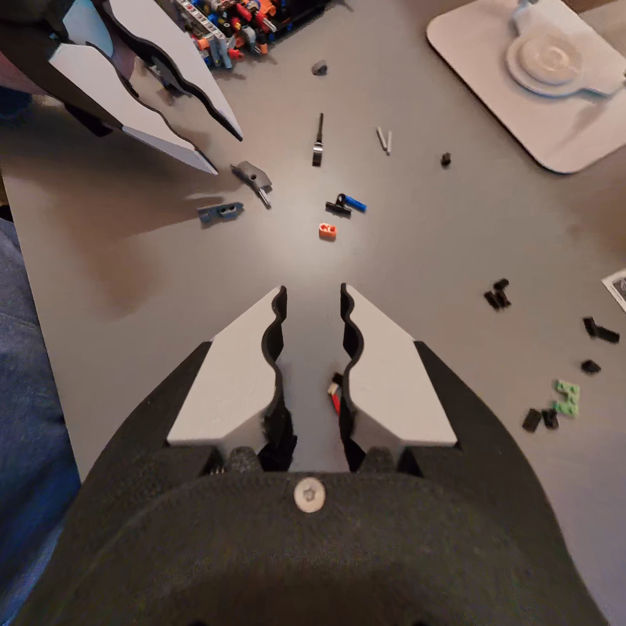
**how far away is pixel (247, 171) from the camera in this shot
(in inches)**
9.3

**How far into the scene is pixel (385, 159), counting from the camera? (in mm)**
250

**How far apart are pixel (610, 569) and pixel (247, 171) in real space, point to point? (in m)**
0.398

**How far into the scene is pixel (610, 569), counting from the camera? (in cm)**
17.5

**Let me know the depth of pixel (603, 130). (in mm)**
257

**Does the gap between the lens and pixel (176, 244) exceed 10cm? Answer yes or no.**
Yes.

